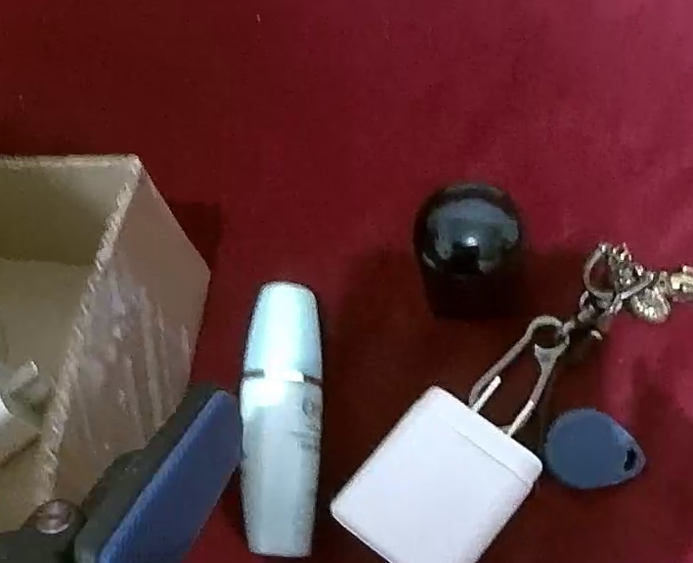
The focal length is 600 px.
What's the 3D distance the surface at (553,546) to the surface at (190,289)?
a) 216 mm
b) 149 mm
b
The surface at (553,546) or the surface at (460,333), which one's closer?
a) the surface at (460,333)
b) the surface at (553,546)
b
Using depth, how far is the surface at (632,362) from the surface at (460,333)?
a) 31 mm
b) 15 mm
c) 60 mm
c
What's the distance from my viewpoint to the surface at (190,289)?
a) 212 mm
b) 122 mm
a
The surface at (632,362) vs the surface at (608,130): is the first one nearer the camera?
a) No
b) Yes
b
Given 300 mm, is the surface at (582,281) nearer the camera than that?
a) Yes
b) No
a
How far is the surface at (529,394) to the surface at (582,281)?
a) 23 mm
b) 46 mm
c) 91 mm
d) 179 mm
b
